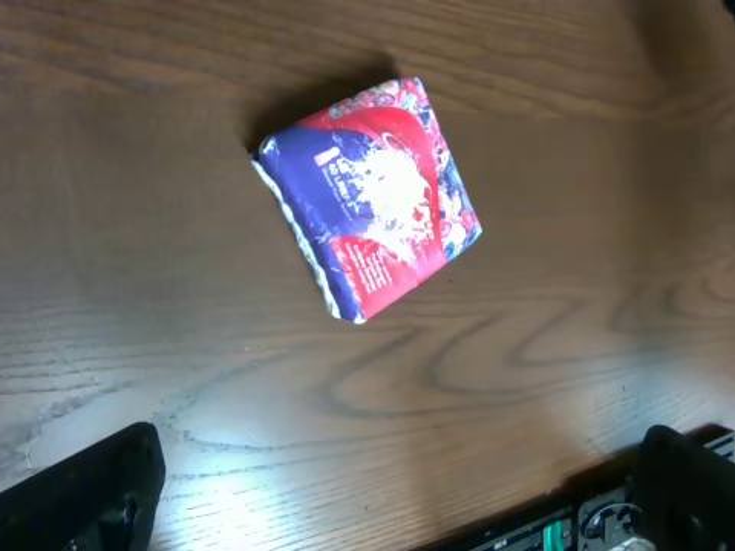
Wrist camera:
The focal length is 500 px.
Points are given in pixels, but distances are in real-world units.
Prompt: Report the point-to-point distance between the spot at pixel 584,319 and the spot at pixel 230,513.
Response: Approx. 0.377 metres

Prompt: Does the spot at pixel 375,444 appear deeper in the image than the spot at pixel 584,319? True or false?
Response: False

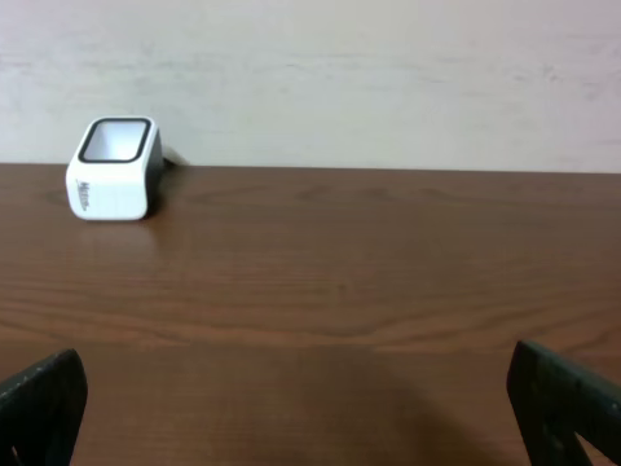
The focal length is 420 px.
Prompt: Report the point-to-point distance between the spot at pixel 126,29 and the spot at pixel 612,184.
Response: Approx. 0.674 metres

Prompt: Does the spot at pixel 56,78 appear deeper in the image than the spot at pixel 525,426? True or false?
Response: True

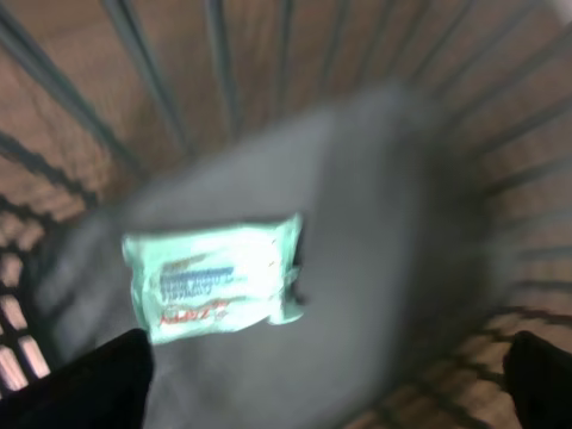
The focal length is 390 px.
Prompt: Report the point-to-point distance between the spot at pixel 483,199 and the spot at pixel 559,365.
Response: Approx. 0.291 metres

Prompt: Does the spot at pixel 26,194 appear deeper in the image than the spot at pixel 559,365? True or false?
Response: True

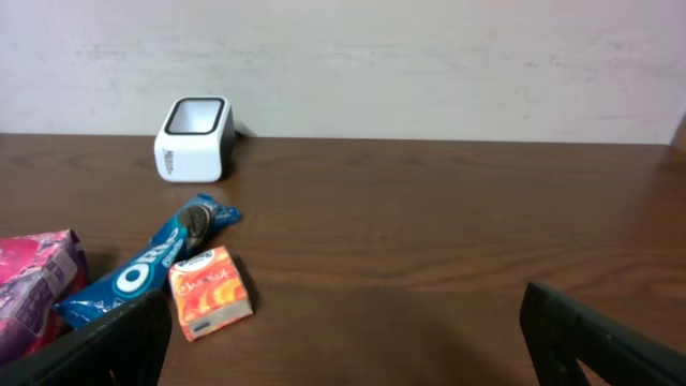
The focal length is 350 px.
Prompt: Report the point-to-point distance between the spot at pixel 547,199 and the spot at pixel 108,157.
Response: Approx. 0.643 metres

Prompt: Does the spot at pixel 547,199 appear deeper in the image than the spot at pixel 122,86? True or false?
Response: False

